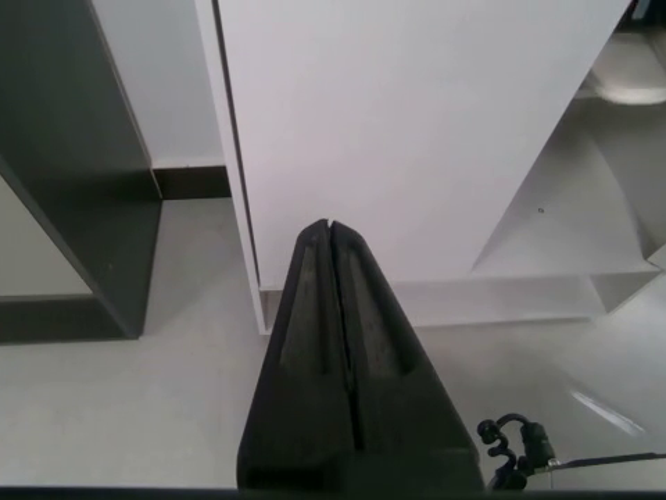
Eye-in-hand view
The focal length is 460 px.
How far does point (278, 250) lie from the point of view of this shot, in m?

About 0.438 meters from the camera.

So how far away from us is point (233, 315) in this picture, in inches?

I'd estimate 24.7 inches.

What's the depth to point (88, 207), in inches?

It's about 17.9 inches away.

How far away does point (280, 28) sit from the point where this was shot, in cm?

25.5 centimeters from the camera.

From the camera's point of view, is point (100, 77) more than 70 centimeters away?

no

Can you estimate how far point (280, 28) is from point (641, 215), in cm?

It comes to 50.1 centimeters.

